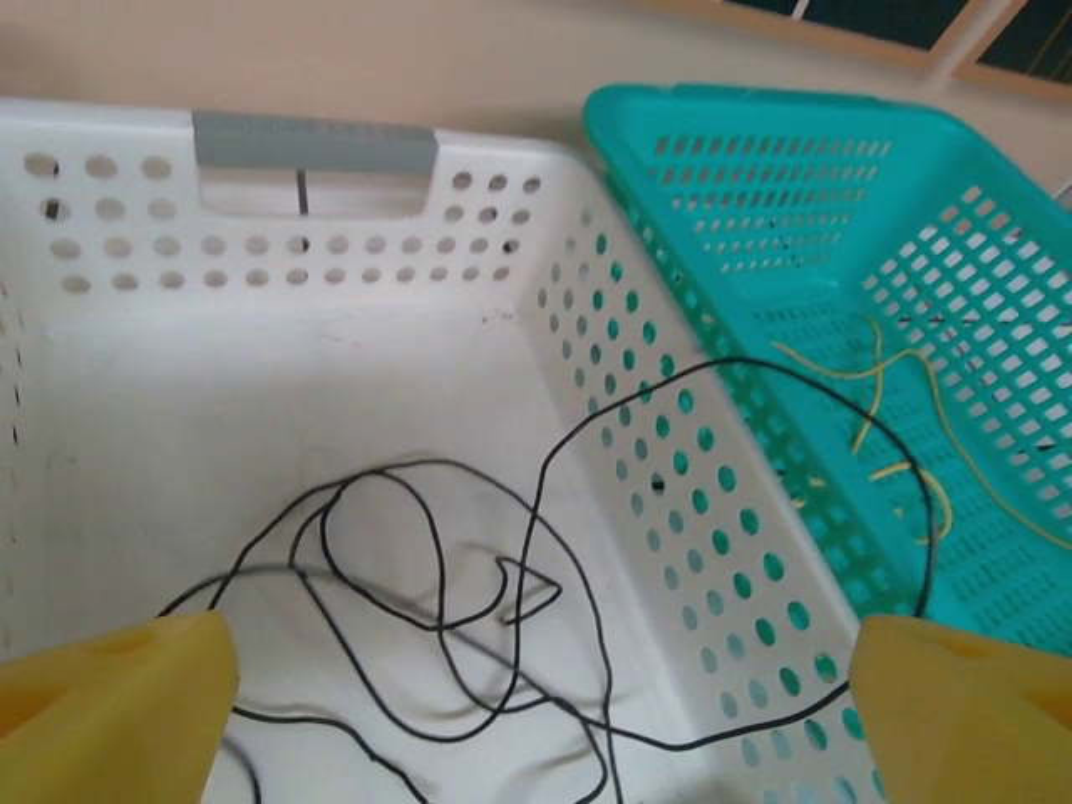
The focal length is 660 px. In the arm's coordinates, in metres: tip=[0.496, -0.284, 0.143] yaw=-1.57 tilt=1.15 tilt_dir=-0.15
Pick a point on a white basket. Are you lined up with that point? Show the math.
White basket: pixel (173, 406)
Going straight down, the gripper lands at: (395, 785)
Offset right in the image: about -0.094 m
Offset up in the image: about 0.113 m
Image right, in the arm's axes = (cos(yaw), sin(yaw)) = (cos(-1.57), sin(-1.57)) = (0.001, -1.000)
Image up, in the arm's axes = (-sin(yaw), cos(yaw)) = (1.000, 0.001)
Move = offset right * image right + offset up * image up = -0.094 * (0.001, -1.000) + 0.113 * (1.000, 0.001) = (0.113, 0.094) m
Target = tip + move = (0.496, -0.284) + (0.113, 0.094) = (0.609, -0.190) m
Length of the move = sqrt(0.113^2 + 0.094^2) = 0.147 m
Lined up (within 0.02 m)? 0.147 >= 0.02, so no
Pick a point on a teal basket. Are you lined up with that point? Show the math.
Teal basket: pixel (806, 221)
Going straight down, the gripper lands at: (395, 785)
Offset right in the image: about 0.184 m
Offset up in the image: about 0.278 m
Image right, in the arm's axes = (cos(yaw), sin(yaw)) = (cos(-1.57), sin(-1.57)) = (0.001, -1.000)
Image up, in the arm's axes = (-sin(yaw), cos(yaw)) = (1.000, 0.001)
Move = offset right * image right + offset up * image up = 0.184 * (0.001, -1.000) + 0.278 * (1.000, 0.001) = (0.278, -0.184) m
Target = tip + move = (0.496, -0.284) + (0.278, -0.184) = (0.774, -0.468) m
Length of the move = sqrt(0.278^2 + (-0.184)^2) = 0.333 m
Lined up (within 0.02 m)? 0.333 >= 0.02, so no
